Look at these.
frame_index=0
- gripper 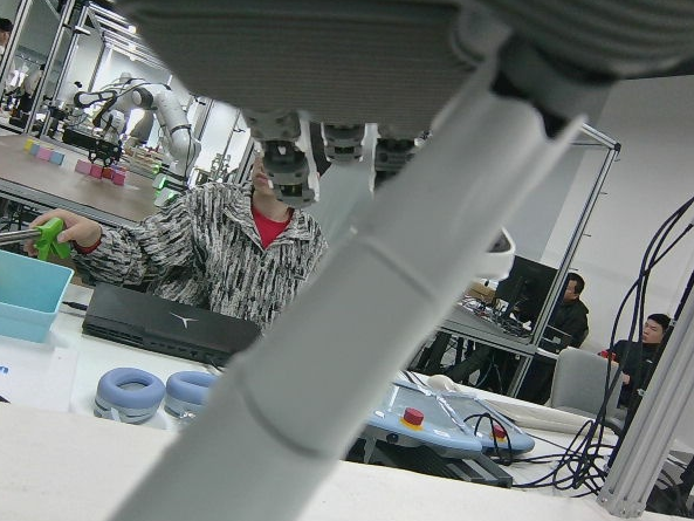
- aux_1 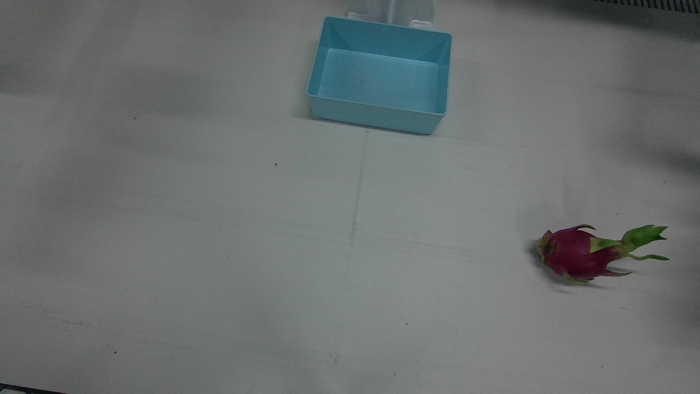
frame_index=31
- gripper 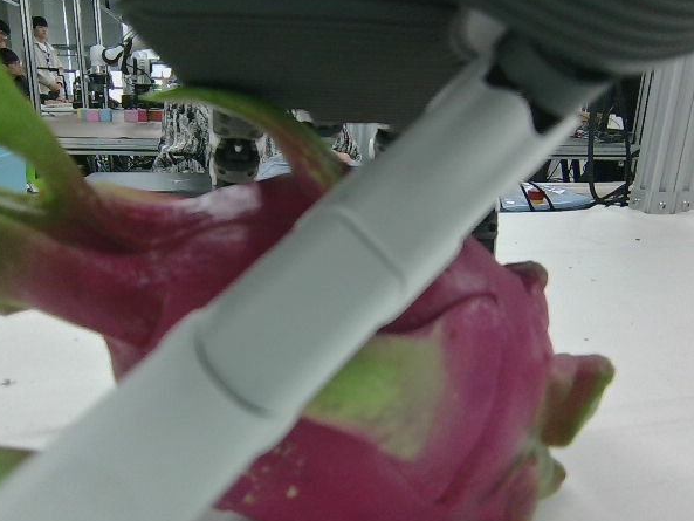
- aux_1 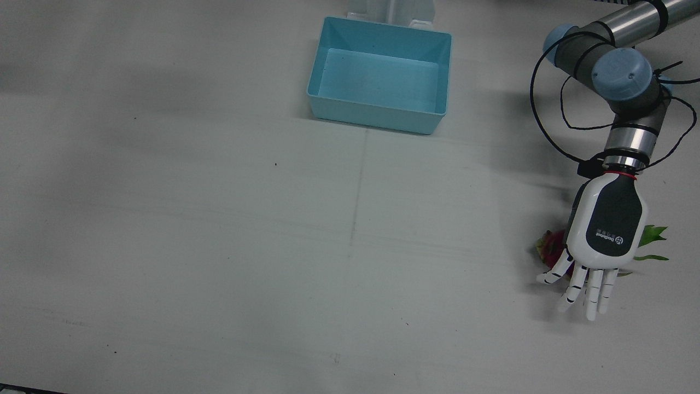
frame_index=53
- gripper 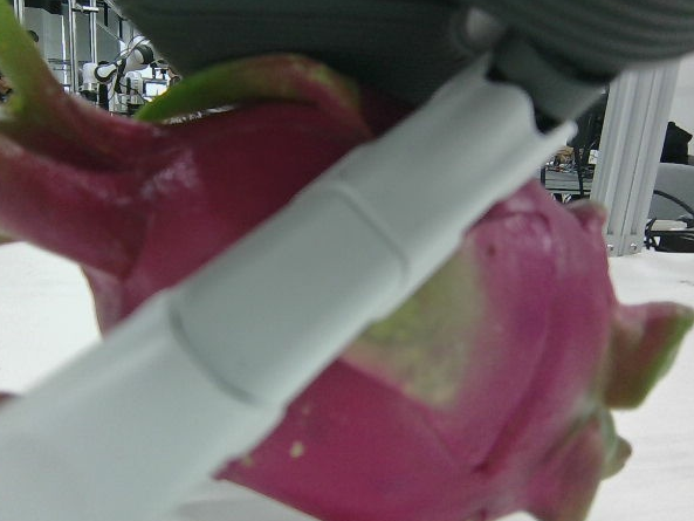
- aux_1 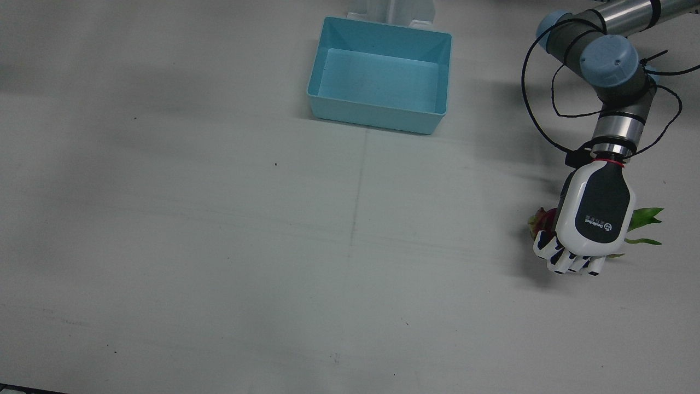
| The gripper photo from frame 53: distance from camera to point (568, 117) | 3.1 inches. |
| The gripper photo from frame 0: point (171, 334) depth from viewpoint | 38.8 inches. |
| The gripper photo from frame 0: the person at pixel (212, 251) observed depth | 56.1 inches. |
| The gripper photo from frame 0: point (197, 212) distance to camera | 57.1 inches. |
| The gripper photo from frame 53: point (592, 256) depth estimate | 4.3 inches. |
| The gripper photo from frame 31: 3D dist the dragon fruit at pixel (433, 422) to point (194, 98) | 3.1 inches. |
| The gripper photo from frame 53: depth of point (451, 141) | 2.9 inches. |
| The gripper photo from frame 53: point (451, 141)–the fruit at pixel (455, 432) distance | 2.3 inches. |
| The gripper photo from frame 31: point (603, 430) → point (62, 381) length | 9.0 inches. |
